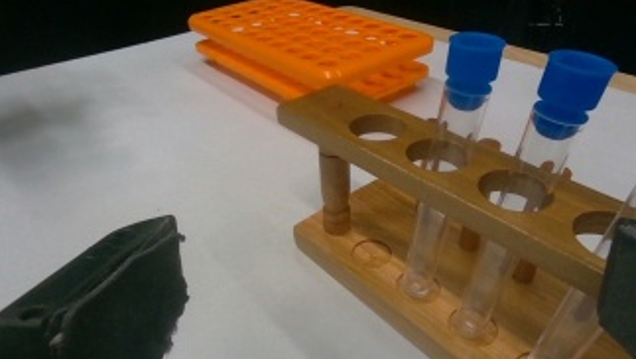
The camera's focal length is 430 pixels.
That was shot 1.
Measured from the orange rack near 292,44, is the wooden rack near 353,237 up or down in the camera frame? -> Down
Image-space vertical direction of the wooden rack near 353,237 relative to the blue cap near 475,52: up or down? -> Down
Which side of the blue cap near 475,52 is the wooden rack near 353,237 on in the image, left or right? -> Left
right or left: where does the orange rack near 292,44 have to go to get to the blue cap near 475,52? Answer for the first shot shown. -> Right
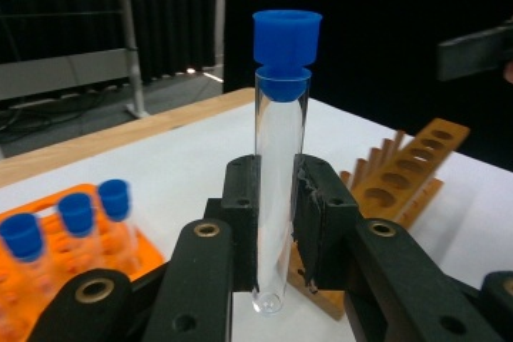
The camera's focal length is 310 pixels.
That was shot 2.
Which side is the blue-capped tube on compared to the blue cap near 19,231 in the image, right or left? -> Right
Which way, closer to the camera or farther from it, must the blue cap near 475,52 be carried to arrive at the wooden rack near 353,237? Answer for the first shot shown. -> Farther
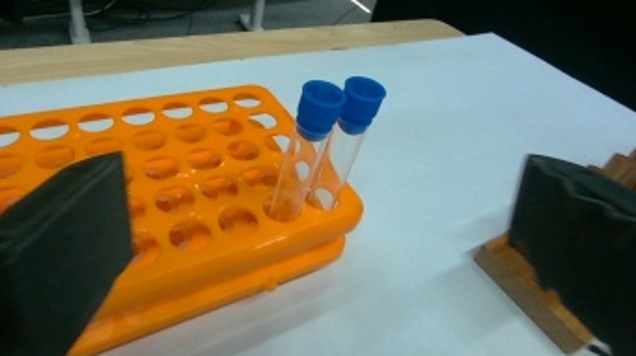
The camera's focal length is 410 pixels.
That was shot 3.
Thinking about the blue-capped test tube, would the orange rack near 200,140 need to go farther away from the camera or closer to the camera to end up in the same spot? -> Closer
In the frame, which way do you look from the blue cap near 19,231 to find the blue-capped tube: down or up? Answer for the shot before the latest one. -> Up
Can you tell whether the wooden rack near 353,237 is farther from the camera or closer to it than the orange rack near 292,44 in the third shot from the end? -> Closer
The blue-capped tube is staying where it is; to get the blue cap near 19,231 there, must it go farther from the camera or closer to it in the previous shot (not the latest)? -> Closer
